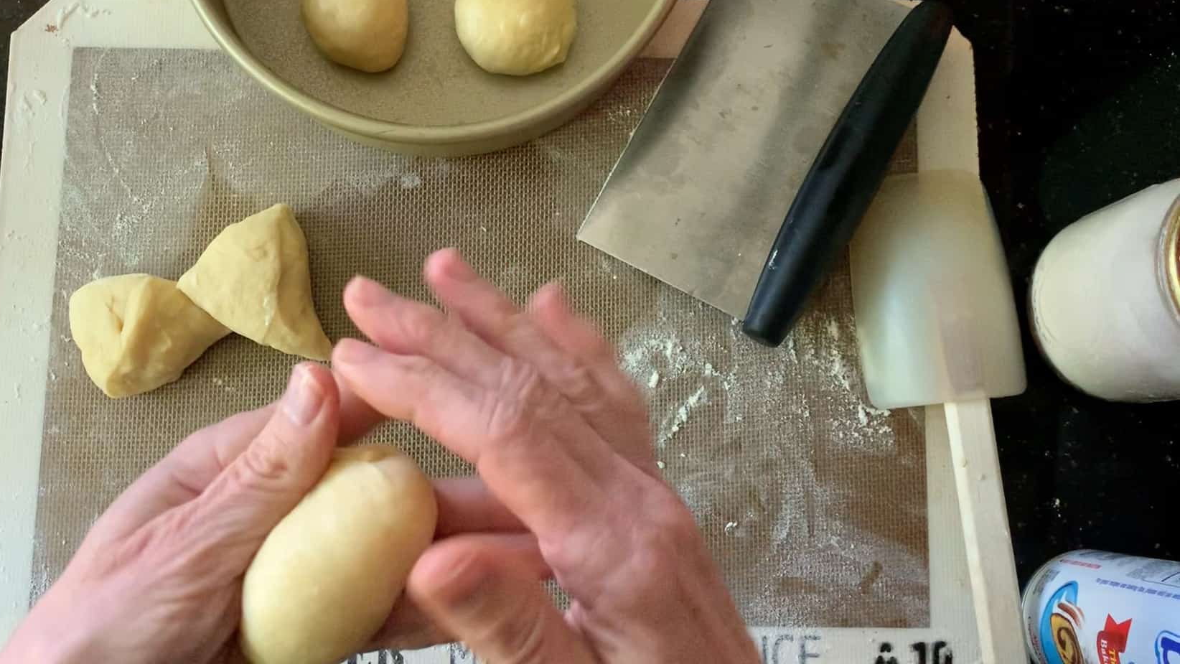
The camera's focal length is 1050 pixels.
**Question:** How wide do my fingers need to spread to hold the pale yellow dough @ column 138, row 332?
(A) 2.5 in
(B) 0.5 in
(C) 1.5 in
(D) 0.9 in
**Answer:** (A) 2.5 in

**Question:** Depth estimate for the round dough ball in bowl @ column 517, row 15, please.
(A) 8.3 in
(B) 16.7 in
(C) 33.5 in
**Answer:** (B) 16.7 in

